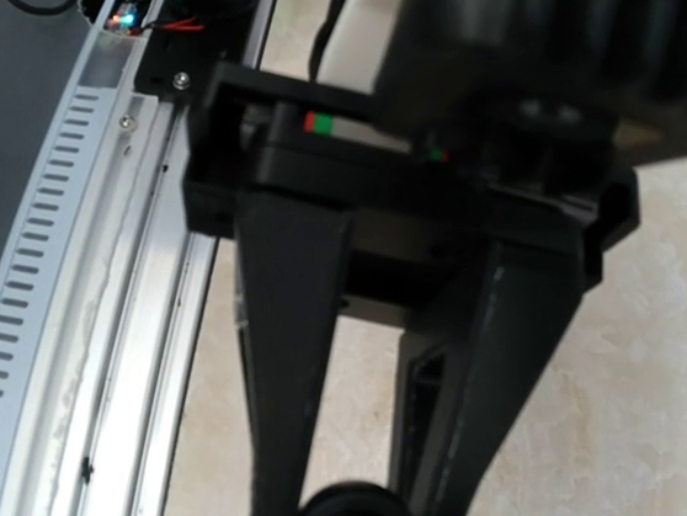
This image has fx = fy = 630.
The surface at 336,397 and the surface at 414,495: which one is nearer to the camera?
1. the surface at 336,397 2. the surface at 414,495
2.
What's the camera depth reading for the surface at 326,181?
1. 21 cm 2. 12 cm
2.
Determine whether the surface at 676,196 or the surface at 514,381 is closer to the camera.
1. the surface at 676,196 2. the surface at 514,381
2.
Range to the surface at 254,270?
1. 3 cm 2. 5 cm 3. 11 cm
3.
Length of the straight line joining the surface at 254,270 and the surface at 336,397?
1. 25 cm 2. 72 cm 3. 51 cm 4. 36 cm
1.
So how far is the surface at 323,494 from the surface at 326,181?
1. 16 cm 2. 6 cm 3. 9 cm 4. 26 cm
2.
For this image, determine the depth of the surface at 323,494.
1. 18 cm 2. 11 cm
2.
